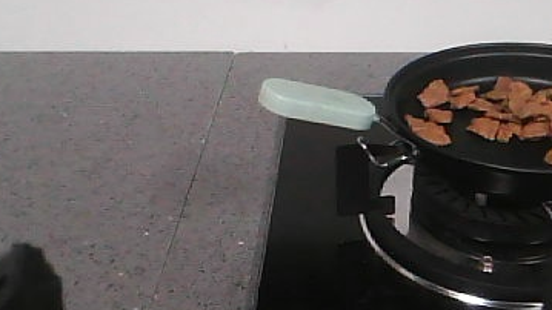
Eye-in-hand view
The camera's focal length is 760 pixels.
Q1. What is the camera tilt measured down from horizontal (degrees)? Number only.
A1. 32

